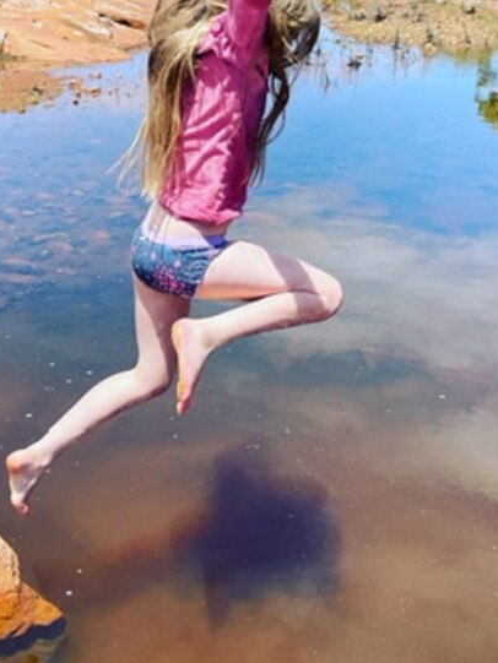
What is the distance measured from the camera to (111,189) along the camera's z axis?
7.09 meters

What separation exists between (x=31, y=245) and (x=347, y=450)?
2786 mm

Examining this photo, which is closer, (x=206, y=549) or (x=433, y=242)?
(x=206, y=549)

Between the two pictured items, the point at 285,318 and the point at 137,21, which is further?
the point at 137,21

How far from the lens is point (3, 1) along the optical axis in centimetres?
1468

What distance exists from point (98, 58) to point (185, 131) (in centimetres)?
1107

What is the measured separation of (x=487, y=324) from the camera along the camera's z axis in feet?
16.8

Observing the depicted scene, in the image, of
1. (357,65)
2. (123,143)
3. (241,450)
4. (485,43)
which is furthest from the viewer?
(485,43)

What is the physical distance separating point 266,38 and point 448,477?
1.92 meters

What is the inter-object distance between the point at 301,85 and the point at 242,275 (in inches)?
380

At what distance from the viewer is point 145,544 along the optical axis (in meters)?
3.26

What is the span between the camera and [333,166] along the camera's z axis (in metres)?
8.18

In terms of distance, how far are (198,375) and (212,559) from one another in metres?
0.69

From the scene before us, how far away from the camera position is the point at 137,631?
2.87 meters

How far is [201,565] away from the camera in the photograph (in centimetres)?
318

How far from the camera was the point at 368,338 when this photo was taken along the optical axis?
4.86 meters

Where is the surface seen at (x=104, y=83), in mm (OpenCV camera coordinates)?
(-1714, -2949, 11223)

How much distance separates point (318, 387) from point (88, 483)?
48.7 inches

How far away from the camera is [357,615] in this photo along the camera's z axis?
3.01 m

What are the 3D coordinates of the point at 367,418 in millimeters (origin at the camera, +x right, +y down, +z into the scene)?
(499, 368, 4127)

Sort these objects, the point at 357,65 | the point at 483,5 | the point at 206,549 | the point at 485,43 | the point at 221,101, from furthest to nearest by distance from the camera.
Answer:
1. the point at 483,5
2. the point at 485,43
3. the point at 357,65
4. the point at 206,549
5. the point at 221,101

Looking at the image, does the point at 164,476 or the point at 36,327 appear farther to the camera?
the point at 36,327

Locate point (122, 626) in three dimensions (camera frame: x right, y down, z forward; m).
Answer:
(-0.38, 0.88, 2.89)
